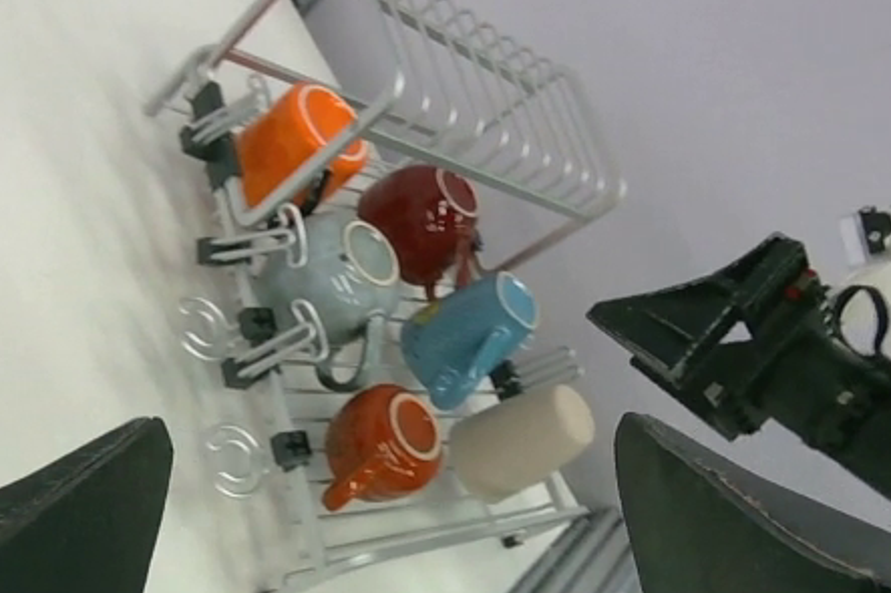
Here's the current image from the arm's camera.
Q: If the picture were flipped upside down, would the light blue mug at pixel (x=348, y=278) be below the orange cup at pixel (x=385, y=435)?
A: yes
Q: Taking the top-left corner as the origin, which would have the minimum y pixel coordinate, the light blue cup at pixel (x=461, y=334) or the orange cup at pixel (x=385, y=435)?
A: the light blue cup
